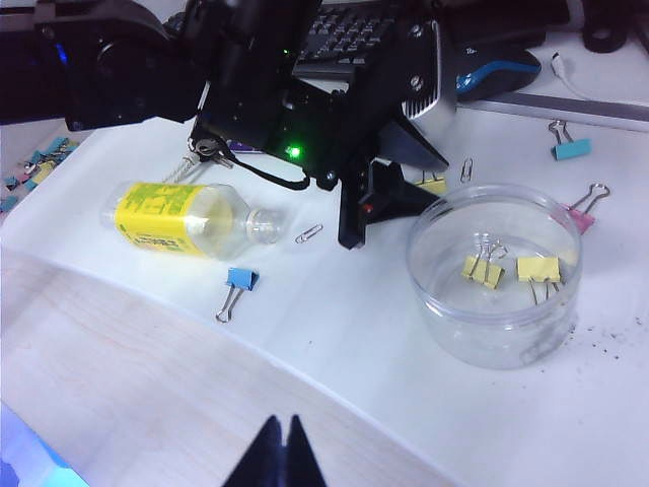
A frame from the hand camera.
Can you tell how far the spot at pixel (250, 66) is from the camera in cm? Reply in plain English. Looking through the camera, the spot at pixel (250, 66) is about 25.5 centimeters away.
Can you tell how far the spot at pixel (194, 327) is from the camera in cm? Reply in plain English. Looking through the camera, the spot at pixel (194, 327) is about 46.4 centimeters away.
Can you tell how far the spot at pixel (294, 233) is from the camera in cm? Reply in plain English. Looking through the camera, the spot at pixel (294, 233) is about 41.7 centimeters away.
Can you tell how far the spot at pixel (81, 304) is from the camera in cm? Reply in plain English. Looking through the camera, the spot at pixel (81, 304) is about 53.1 centimeters away.
